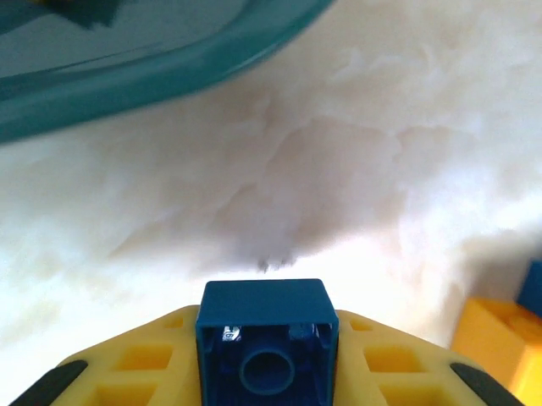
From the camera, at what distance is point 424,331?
0.13m

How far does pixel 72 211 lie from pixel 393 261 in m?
0.12

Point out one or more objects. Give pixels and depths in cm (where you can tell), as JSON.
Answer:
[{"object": "small blue brick", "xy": [264, 338], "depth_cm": 7.5}, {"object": "dark teal dish", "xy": [152, 76]}]

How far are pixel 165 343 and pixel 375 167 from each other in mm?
87

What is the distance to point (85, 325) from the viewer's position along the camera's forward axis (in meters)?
0.13

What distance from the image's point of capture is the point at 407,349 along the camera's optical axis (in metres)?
0.07

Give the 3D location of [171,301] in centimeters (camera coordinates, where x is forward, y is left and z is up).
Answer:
(12.6, 3.6, -3.6)

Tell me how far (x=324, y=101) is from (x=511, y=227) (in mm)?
86

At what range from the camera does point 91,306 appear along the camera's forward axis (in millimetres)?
125

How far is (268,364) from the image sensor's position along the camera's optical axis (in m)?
0.08

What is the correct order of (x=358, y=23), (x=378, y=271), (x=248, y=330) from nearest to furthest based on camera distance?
(x=248, y=330), (x=358, y=23), (x=378, y=271)

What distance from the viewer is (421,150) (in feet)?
0.38

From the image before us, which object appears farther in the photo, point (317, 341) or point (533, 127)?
point (533, 127)

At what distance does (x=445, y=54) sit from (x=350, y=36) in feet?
0.11

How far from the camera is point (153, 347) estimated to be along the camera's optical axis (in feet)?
0.23

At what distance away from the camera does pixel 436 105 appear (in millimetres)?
113

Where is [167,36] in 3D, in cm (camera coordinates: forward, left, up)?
(10.2, 3.0, 5.2)

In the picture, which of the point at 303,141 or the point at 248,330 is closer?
the point at 248,330
